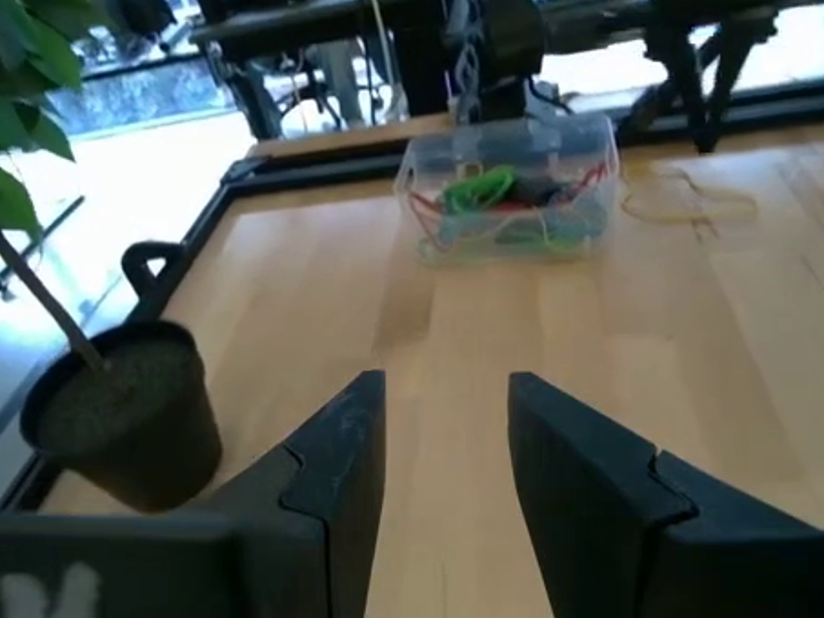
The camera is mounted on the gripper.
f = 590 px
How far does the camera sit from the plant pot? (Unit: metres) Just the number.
0.372
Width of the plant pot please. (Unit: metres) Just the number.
0.136
